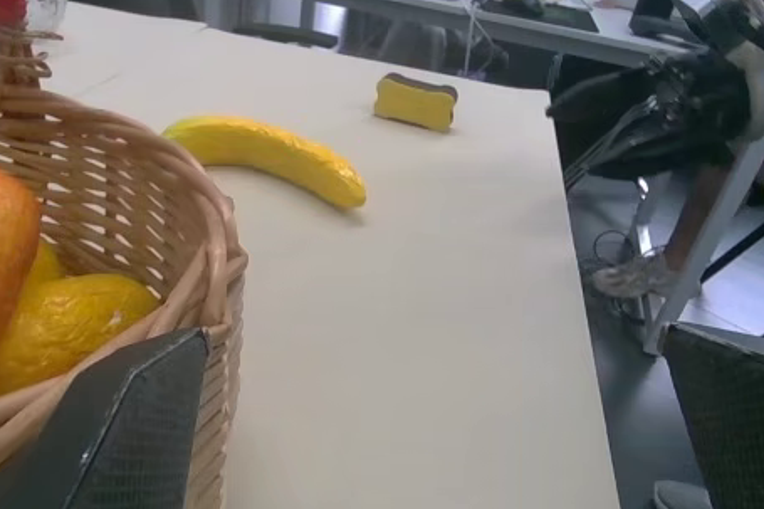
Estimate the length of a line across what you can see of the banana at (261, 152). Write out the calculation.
Real span ≈ 13.1 cm
Endpoints: (173, 124), (363, 185)
Span in pixels = √((363 − 173)² + (185 − 124)²) = 200 px
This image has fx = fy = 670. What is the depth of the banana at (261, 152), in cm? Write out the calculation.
Depth = focal length × real span ÷ span in pixels = 670 × 13.1 ÷ 200 = 43.9 cm
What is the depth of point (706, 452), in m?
0.088
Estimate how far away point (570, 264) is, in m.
0.418
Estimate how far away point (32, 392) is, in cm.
11.1
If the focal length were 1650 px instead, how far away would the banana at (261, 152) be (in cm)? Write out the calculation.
Depth = focal length × real span ÷ span in pixels = 1650 × 13.1 ÷ 200 = 108.1 cm
